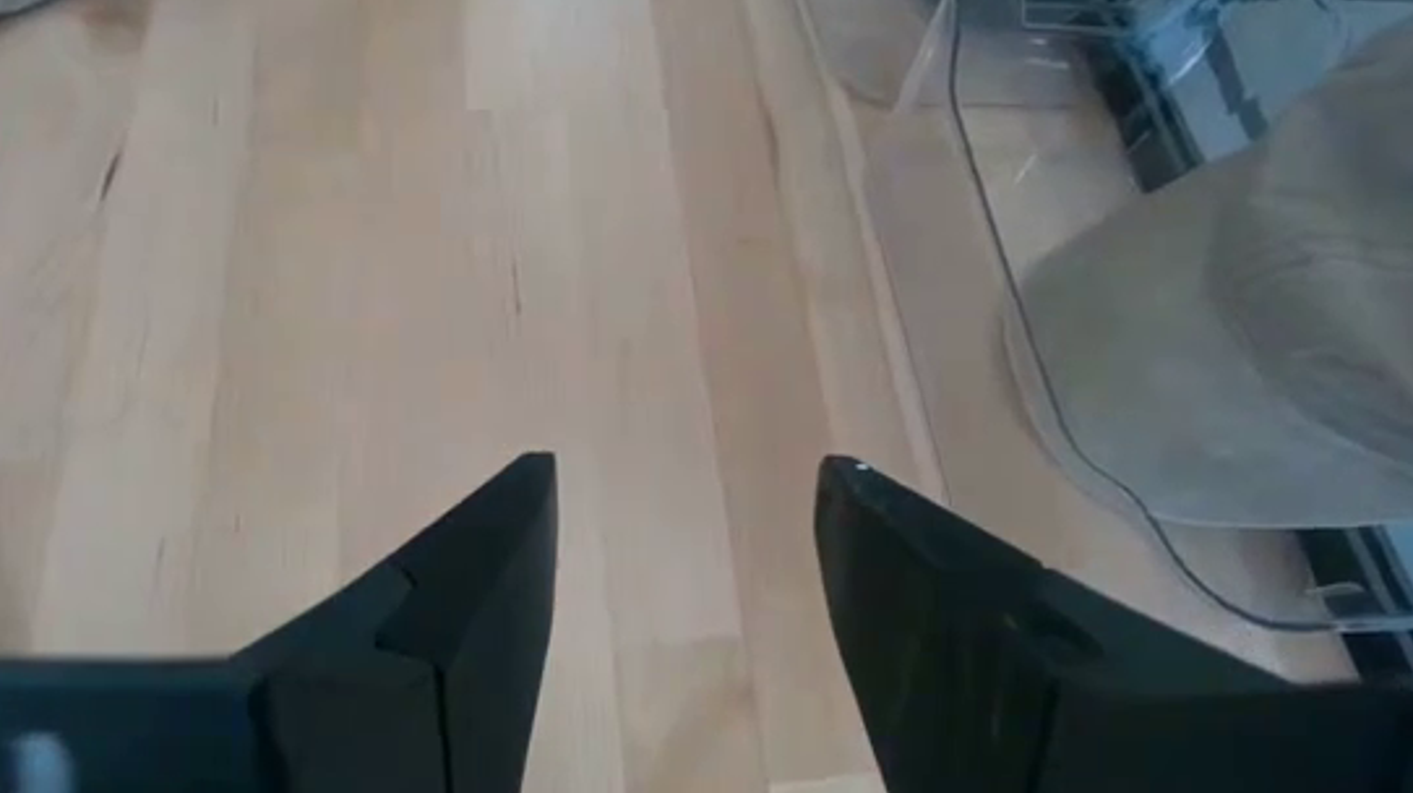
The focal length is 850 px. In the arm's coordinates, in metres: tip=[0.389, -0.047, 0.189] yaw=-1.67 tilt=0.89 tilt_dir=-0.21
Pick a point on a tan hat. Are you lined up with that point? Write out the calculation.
Tan hat: pixel (1237, 314)
Going straight down, the gripper lands at: (555, 720)
Error right in the picture ≈ 0.227 m
Error up in the picture ≈ 0.125 m
Picture right, in the arm's axes = (cos(yaw), sin(yaw)) = (cos(-1.67), sin(-1.67)) = (-0.099, -0.995)
Picture up, in the arm's axes = (-sin(yaw), cos(yaw)) = (0.995, -0.099)
Move = error right × picture right + error up × picture up = 0.227 × (-0.099, -0.995) + 0.125 × (0.995, -0.099) = (0.102, -0.238) m
Target = tip + move = (0.389, -0.047) + (0.102, -0.238) = (0.491, -0.285) m
Length of the move = √(0.102² + (-0.238)²) = 0.259 m
Lined up (within 0.02 m)? 0.259 ≥ 0.02, so no
